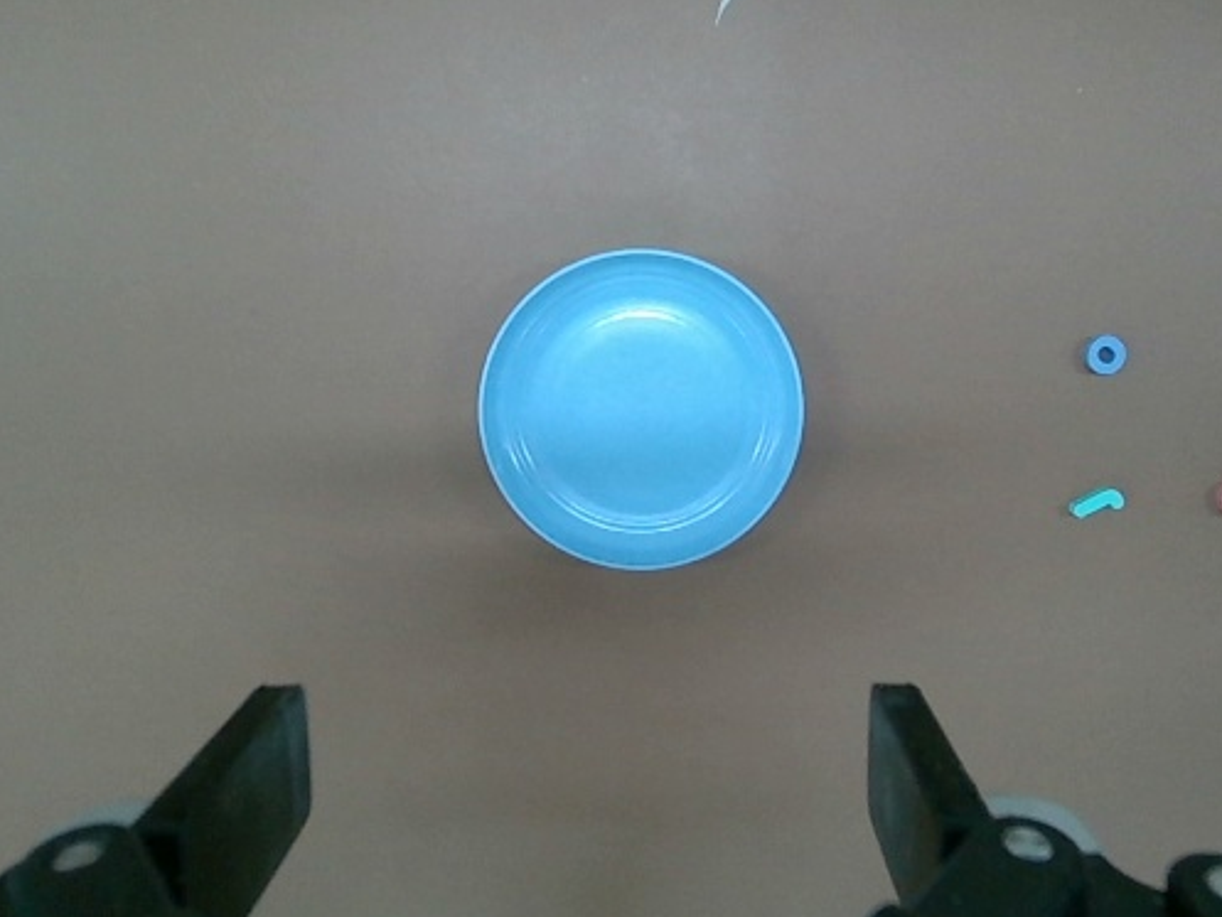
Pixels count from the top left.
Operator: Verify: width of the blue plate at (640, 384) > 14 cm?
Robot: yes
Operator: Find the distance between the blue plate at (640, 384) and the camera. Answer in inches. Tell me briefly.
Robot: From the viewpoint of this photo, the blue plate at (640, 384) is 23.5 in away.
